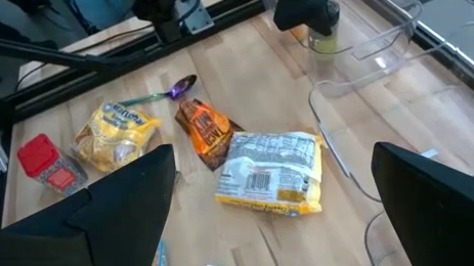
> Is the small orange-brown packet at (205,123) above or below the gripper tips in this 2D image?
Above.
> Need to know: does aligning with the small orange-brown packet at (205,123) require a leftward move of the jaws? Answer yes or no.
Yes.
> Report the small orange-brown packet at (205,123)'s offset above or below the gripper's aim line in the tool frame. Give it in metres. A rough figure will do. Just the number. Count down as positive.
0.15
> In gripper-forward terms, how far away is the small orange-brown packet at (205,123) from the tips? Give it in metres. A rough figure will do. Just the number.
0.38
